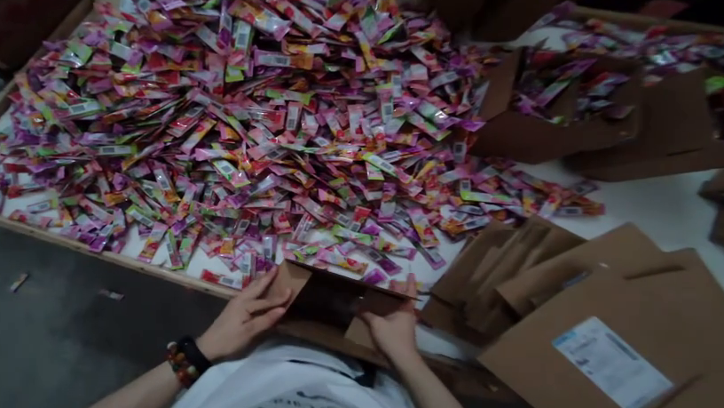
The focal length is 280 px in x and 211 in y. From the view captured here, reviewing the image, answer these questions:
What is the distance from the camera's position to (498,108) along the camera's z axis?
60.0 centimetres

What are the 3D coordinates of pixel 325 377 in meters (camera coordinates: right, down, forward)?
(-0.041, 0.233, 0.295)

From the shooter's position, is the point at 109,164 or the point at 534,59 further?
the point at 534,59

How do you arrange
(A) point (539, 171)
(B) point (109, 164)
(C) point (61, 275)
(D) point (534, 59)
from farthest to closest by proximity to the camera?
(C) point (61, 275)
(A) point (539, 171)
(D) point (534, 59)
(B) point (109, 164)

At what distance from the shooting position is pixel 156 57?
15.58 inches

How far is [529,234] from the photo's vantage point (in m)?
0.578

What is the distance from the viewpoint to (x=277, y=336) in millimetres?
383

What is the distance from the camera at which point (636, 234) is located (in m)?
0.555

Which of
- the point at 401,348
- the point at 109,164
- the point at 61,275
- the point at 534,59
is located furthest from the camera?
the point at 61,275

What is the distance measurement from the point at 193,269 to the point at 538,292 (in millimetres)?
605

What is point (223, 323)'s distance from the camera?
31.8 centimetres

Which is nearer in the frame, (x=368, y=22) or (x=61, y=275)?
(x=368, y=22)

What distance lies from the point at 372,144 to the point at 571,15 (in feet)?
2.487

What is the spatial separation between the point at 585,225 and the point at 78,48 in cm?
118.2

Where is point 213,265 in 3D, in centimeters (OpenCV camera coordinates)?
(-32.7, 18.4, 55.7)

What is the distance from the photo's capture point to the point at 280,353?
345 millimetres

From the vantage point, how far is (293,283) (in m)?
0.396

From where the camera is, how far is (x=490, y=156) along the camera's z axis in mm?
764

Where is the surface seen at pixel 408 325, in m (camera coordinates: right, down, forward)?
(0.053, 0.216, 0.421)

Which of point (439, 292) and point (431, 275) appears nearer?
point (439, 292)

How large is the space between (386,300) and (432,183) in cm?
35.4

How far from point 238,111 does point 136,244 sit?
462 millimetres

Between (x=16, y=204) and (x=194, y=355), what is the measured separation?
0.691 metres
